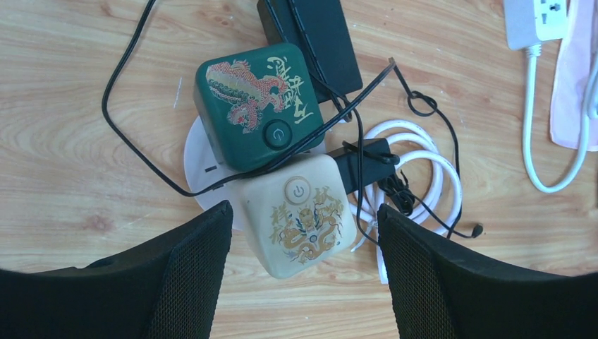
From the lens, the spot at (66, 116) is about 19.4 centimeters away.
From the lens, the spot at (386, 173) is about 20.5 centimeters away.
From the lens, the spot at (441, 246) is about 9.4 centimeters away.
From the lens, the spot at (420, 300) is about 9.4 centimeters away.
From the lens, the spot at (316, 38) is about 18.0 centimeters away.
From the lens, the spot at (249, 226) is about 15.6 centimeters away.
